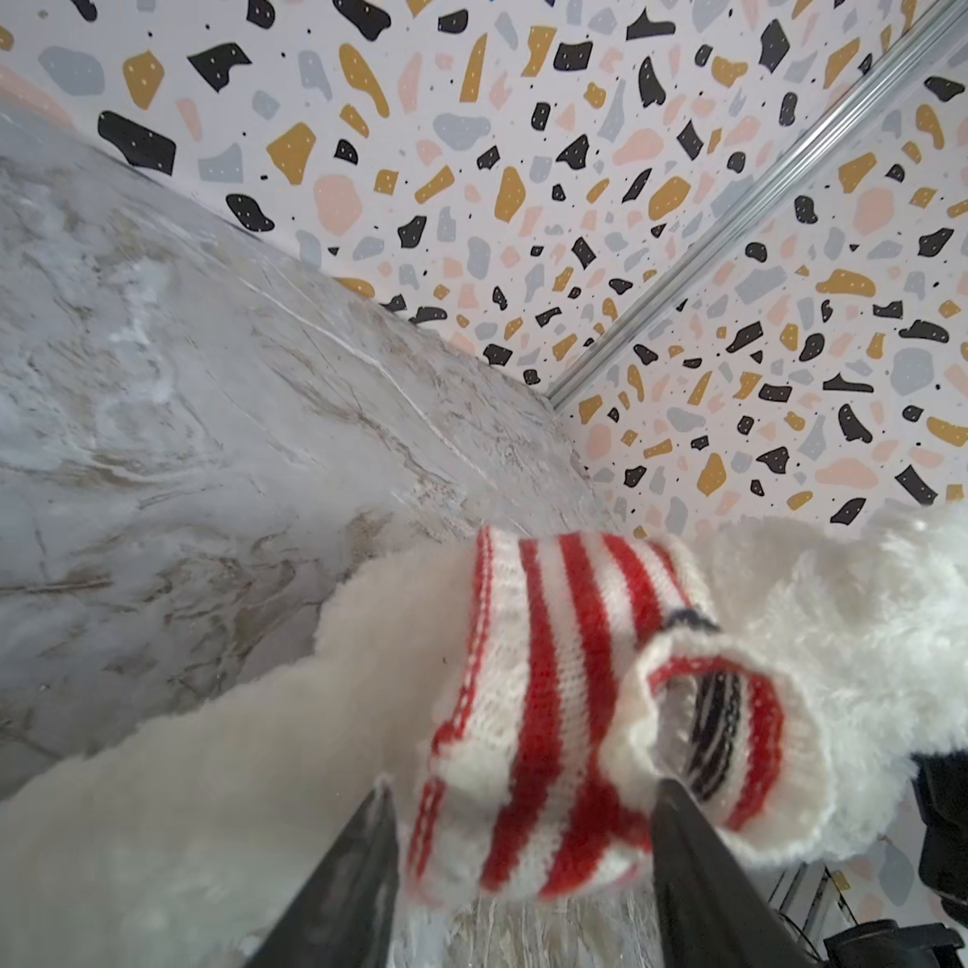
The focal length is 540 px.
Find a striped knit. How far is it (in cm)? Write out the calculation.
Position in the image: (530, 824)
Endpoints: (449, 714), (783, 730)
Size in the image = √((783 − 449)² + (730 − 714)²) = 334 px
Physical size ≈ 6.9 cm
Depth = focal length × physical size ÷ size in the image = 540 × 6.9 ÷ 334 = 11.2 cm
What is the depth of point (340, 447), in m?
0.45
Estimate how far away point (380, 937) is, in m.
0.08
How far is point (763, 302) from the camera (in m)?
0.84
